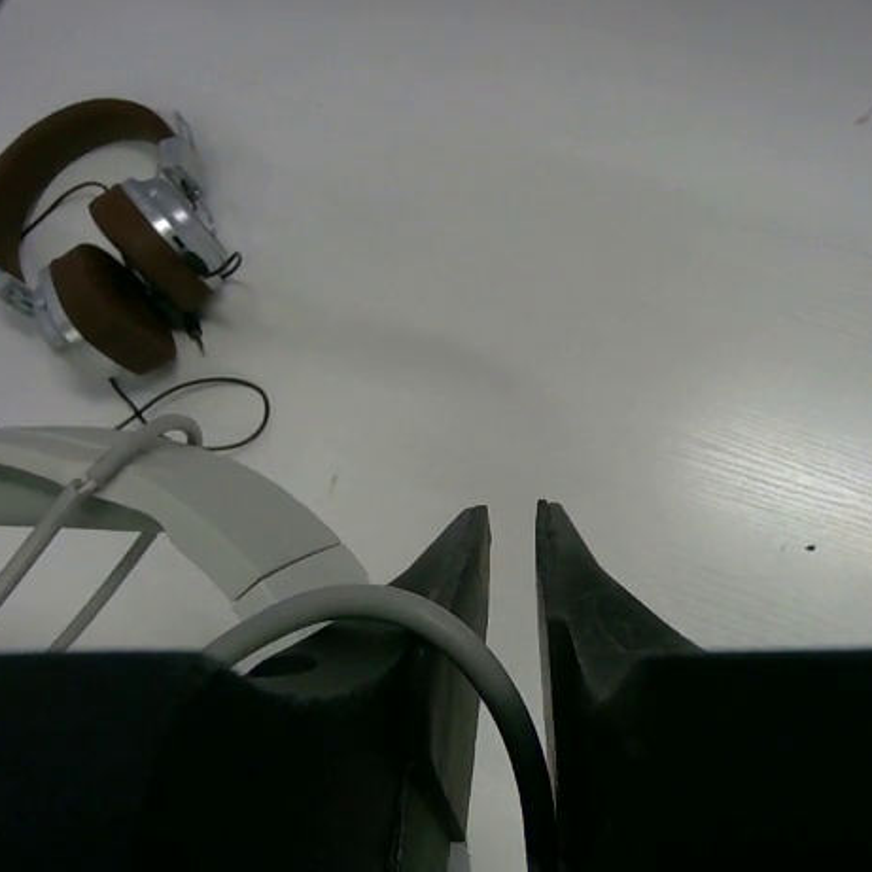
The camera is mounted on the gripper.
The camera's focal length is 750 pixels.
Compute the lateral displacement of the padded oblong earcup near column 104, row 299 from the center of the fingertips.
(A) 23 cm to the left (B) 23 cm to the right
A
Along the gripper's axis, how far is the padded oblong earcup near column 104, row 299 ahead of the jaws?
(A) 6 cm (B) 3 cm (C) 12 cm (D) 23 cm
D
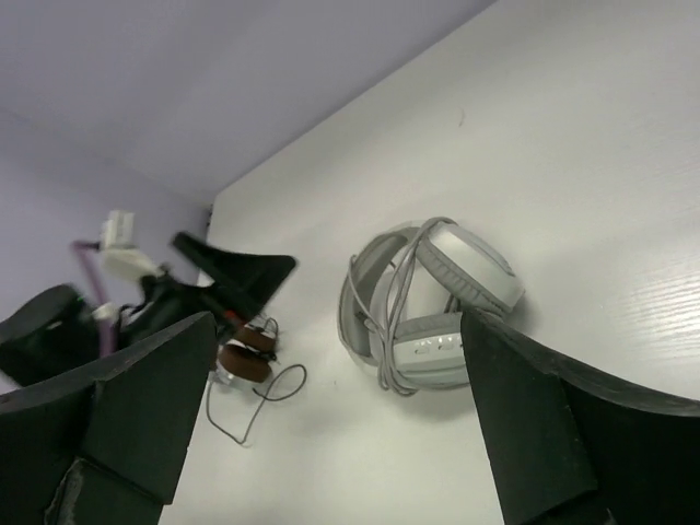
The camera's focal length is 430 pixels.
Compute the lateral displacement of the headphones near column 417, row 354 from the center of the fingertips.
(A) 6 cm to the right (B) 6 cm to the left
A
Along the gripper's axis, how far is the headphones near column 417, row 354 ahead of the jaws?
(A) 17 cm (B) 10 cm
B
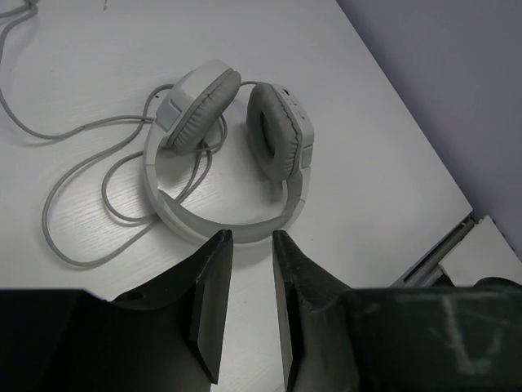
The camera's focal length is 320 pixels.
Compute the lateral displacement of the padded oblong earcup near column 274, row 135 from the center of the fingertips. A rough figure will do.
2 cm to the right.
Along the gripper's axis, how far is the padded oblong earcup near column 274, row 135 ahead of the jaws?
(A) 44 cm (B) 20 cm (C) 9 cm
B
